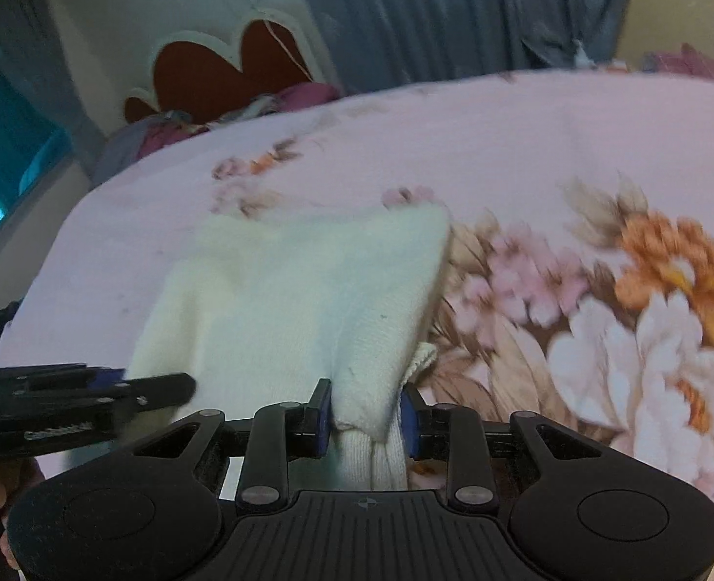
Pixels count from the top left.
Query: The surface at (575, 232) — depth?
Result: 19.7 cm or so.
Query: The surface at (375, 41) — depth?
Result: 123.5 cm or so.
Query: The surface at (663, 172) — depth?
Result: 19.6 cm or so.
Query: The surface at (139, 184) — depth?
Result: 51.8 cm or so.
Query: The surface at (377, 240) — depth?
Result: 19.3 cm or so.
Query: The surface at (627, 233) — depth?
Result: 18.1 cm or so.
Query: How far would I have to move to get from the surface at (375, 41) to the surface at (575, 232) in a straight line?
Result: Roughly 143.0 cm in a straight line.
